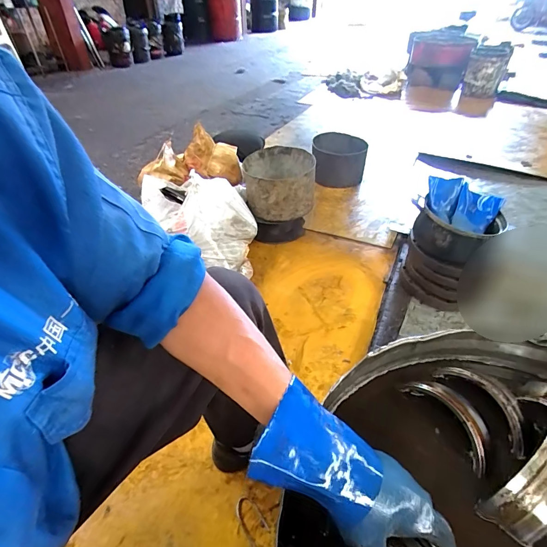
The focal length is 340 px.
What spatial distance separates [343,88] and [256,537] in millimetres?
2753

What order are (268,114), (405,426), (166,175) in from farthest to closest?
(268,114) → (166,175) → (405,426)

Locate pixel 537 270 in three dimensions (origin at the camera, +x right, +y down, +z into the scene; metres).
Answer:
(0.906, -0.010, 1.178)

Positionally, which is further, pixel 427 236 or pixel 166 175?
pixel 166 175

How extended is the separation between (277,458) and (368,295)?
923 millimetres

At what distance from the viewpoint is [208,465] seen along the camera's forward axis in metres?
0.780

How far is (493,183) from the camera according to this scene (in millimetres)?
1614

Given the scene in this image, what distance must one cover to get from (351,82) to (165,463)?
268.1cm

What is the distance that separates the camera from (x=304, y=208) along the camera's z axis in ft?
4.311

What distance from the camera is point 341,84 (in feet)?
8.474

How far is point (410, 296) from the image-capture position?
111.3cm

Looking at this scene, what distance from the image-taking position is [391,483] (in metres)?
0.330

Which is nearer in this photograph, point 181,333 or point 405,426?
point 181,333

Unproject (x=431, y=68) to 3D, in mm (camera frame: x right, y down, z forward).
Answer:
(1101, -1426, 2391)

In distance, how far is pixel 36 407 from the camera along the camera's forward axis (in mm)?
230

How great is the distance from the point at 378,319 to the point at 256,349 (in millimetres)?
790

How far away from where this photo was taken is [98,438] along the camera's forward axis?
0.414 metres

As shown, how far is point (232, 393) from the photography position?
0.367 m

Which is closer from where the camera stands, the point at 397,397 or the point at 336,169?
the point at 397,397

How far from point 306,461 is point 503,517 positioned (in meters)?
0.266

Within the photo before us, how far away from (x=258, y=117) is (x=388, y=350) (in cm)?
224.5

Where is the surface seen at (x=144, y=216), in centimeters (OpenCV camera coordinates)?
(-13.3, -5.9, 35.5)

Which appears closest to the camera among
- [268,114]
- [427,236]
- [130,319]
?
[130,319]
